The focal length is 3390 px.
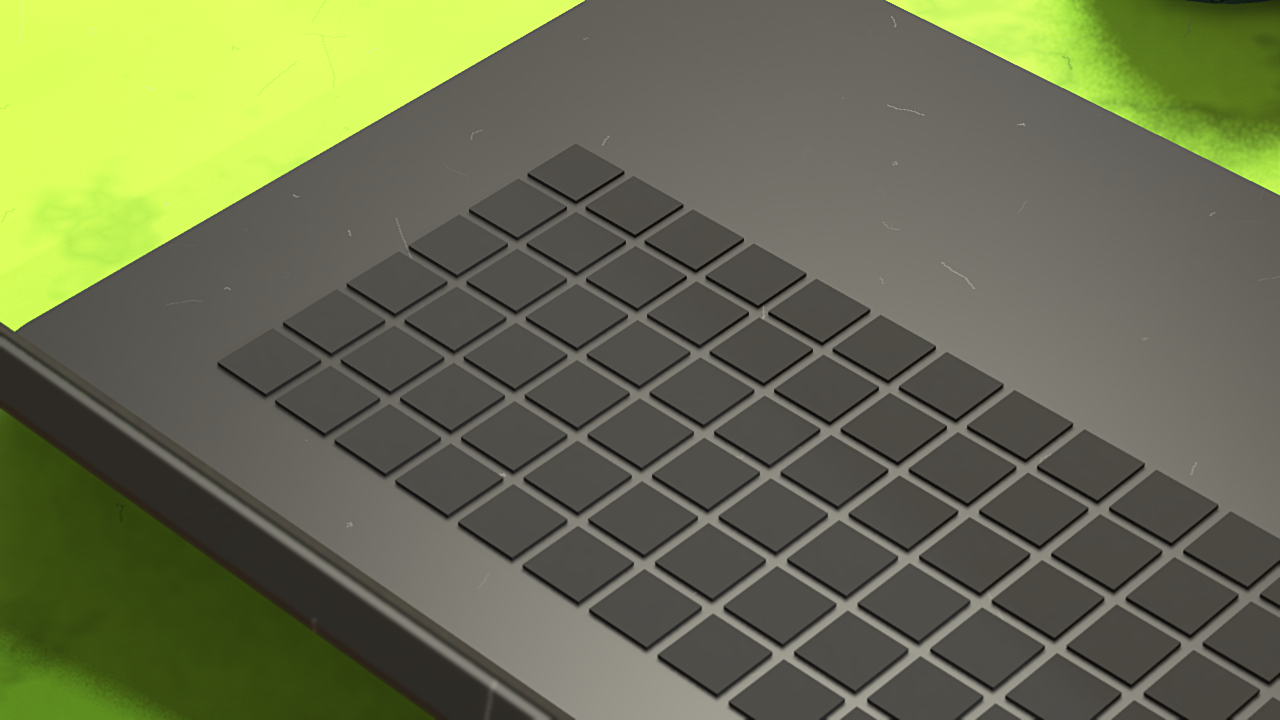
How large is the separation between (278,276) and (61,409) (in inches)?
12.19

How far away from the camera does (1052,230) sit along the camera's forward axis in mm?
774

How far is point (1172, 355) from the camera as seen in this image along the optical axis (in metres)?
0.739

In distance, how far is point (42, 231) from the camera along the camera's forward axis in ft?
2.622

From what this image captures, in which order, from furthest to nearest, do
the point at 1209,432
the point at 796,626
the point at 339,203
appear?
1. the point at 339,203
2. the point at 1209,432
3. the point at 796,626

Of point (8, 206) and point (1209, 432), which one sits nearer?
point (1209, 432)

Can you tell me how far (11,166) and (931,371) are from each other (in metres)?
0.236

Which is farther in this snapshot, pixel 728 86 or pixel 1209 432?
pixel 728 86

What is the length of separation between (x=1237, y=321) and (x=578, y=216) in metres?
0.151

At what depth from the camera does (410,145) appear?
804mm

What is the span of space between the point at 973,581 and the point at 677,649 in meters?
0.063

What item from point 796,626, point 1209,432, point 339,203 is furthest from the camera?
point 339,203

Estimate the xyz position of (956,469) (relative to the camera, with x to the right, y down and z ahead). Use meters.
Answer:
(0.066, 0.023, 0.710)

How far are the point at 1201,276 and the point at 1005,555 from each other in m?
0.106

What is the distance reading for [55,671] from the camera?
68.5 centimetres

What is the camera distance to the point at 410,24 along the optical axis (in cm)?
86.5

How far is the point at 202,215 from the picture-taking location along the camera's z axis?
31.63 inches

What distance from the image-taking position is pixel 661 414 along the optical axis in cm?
72.5

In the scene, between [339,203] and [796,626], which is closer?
[796,626]

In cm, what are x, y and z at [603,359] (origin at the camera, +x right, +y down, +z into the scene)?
(-0.8, 0.0, 73.9)

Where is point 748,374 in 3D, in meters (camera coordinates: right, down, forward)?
(0.023, 0.003, 0.735)

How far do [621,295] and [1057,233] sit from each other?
102mm

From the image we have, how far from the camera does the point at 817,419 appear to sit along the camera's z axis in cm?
72.4
